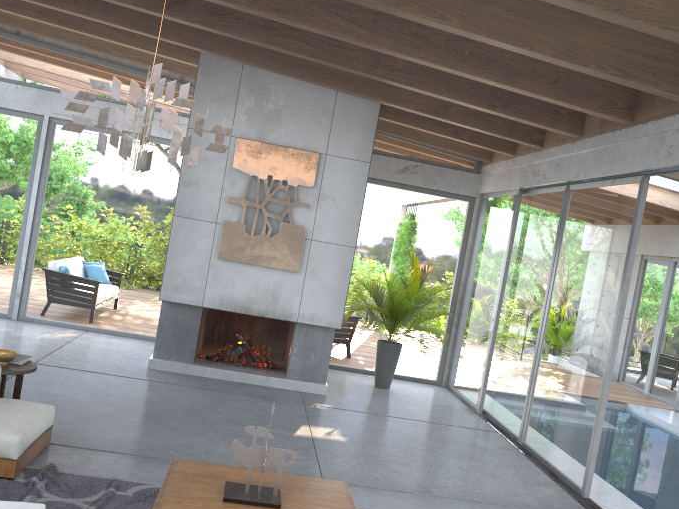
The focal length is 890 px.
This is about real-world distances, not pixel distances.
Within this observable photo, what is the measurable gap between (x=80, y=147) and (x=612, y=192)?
7116 millimetres

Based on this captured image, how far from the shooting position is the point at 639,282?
16.5 m

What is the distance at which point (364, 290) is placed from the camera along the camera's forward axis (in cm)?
1223

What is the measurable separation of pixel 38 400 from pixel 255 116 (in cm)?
396

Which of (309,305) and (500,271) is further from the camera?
(500,271)

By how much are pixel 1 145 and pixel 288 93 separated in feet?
13.9

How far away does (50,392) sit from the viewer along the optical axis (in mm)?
7911

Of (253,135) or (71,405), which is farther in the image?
(253,135)

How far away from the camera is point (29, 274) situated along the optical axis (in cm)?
1180

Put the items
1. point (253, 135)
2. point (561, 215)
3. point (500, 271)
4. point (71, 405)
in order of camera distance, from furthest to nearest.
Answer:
point (500, 271)
point (253, 135)
point (561, 215)
point (71, 405)

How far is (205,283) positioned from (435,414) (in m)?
2.98

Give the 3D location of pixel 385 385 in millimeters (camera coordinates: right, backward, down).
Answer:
(586, -11214, 1667)

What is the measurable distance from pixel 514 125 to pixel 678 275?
708cm

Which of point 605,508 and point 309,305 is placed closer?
point 605,508

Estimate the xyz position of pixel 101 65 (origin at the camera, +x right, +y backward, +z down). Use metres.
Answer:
(-3.09, -11.84, -2.45)

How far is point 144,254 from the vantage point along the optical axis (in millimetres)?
11957

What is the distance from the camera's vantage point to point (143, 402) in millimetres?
8129

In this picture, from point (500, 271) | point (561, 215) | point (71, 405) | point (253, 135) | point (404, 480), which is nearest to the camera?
point (404, 480)

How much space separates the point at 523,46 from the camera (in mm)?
5935

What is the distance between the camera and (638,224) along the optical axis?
7192 mm

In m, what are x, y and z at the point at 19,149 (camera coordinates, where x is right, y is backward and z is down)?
(-4.13, -11.78, -1.35)

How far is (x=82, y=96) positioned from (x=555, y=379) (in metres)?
5.58

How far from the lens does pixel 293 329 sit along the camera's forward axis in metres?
10.5
